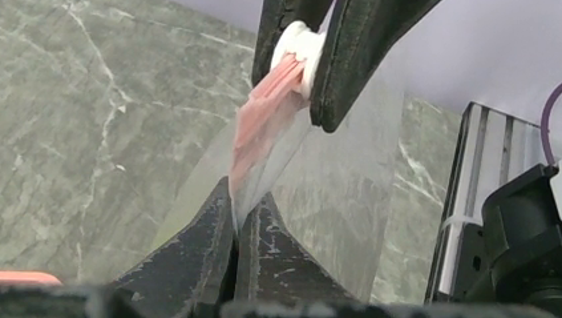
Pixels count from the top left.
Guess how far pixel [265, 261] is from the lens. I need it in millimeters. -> about 91 mm
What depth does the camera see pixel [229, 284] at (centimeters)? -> about 9.1 cm
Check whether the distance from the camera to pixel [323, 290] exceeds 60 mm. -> yes
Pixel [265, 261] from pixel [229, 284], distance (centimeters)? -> about 0.7 cm
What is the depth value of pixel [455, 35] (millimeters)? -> about 624 mm
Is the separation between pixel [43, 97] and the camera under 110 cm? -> yes
